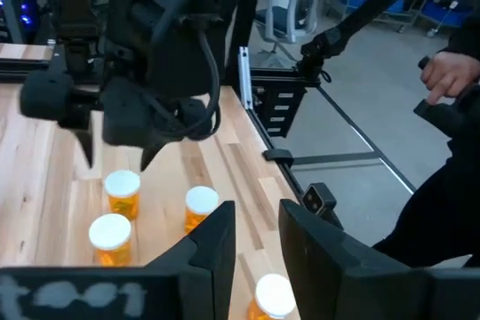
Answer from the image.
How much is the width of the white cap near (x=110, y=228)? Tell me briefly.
The width of the white cap near (x=110, y=228) is 4.5 cm.
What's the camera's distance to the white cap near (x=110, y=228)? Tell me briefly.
The range from the camera to the white cap near (x=110, y=228) is 33.2 cm.
